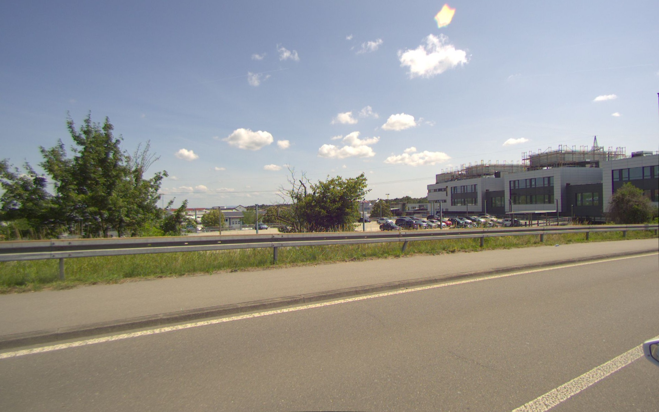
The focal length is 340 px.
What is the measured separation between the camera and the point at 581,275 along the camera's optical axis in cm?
757

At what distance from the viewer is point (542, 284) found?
669 centimetres

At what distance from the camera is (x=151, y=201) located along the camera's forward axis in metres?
9.92

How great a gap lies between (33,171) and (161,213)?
3.49 m

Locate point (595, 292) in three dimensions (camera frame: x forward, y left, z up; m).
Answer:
(6.01, -4.69, -1.44)

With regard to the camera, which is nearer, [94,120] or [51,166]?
[51,166]

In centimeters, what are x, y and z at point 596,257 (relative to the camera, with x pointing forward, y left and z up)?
(1047, -818, -145)

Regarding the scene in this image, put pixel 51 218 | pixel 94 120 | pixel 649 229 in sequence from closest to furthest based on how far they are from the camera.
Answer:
pixel 94 120 → pixel 51 218 → pixel 649 229

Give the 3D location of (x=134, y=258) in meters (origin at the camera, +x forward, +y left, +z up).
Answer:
(7.04, 4.11, -1.00)

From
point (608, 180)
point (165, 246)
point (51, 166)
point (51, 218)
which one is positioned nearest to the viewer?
point (165, 246)

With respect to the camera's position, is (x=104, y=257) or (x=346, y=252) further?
(x=346, y=252)

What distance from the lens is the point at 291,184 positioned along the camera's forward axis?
1166 cm

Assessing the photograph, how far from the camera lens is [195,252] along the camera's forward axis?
7729 mm

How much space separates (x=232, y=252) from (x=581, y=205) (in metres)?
94.0

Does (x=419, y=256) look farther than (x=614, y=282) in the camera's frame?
Yes

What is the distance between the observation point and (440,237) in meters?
11.8

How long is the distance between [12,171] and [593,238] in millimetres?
21996

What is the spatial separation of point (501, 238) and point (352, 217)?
6252 mm

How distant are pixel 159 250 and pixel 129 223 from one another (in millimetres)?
4303

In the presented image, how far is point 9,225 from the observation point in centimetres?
1049

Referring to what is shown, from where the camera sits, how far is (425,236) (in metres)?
10.7

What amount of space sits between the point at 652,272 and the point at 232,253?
10045mm

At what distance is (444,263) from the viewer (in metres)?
8.40
